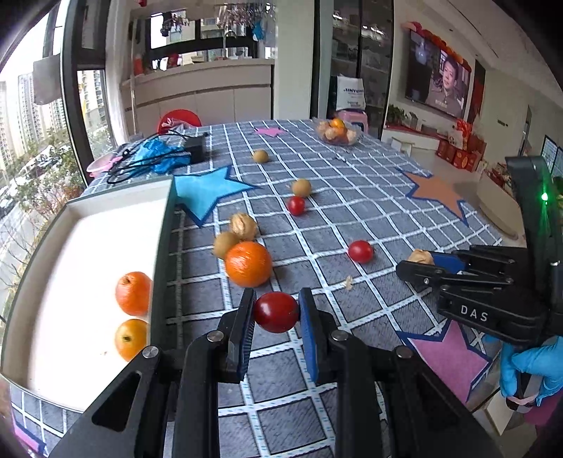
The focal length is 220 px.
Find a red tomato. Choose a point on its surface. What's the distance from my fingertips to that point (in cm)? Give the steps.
Where the fingertips would meet: at (275, 297), depth ≈ 13.1 cm
Red tomato: at (277, 313), depth ≈ 10.4 cm
Ahead = object depth - fingertip depth = 10.4 - 13.1 = -2.7 cm
Right of the fingertips ≈ 0.1 cm
Down from the fingertips ≈ 0.1 cm
Total distance = sqrt(ahead^2 + right^2 + down^2) = sqrt((-2.7)^2 + 0.1^2 + 0.1^2) = 2.7 cm
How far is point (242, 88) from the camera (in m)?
1.305
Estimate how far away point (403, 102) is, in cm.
200.4
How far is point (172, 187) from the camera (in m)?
0.254
